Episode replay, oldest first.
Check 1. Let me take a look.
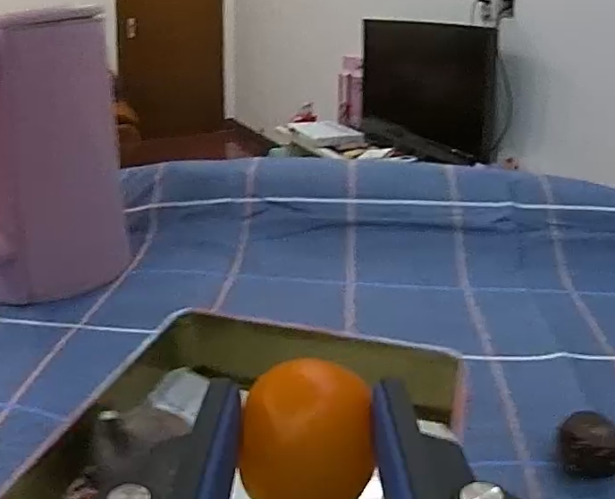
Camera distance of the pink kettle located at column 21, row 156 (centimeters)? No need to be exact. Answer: 33cm
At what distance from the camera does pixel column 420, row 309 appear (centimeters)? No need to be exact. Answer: 37cm
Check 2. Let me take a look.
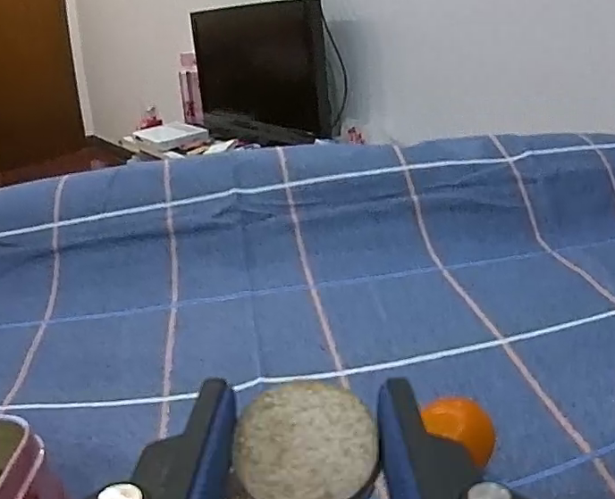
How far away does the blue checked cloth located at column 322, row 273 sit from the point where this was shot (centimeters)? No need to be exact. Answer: 36cm
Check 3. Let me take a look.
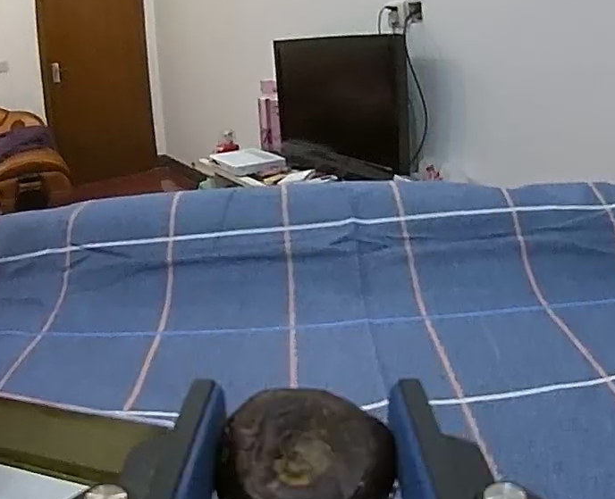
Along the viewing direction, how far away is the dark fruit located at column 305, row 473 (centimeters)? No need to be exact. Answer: 10cm
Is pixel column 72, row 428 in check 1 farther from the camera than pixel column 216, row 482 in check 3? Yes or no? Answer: yes
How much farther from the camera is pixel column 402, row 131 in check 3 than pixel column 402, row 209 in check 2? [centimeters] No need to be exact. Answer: 122cm
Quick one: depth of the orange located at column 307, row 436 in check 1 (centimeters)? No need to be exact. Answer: 11cm
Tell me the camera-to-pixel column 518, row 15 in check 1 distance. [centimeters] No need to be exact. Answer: 154cm
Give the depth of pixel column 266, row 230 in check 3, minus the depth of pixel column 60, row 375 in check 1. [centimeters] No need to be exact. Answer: 12cm
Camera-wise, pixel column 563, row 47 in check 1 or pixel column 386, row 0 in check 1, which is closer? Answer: pixel column 563, row 47 in check 1
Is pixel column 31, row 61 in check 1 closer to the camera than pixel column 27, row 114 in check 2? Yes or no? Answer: yes
